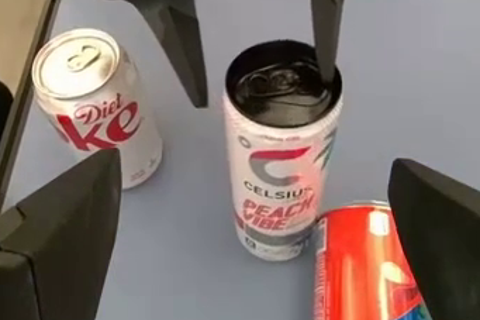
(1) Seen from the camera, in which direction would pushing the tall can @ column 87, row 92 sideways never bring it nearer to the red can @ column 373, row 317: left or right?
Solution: left
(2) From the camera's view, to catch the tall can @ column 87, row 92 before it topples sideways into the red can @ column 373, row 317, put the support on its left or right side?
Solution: right
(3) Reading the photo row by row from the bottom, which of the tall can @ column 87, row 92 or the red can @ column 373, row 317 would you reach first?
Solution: the red can
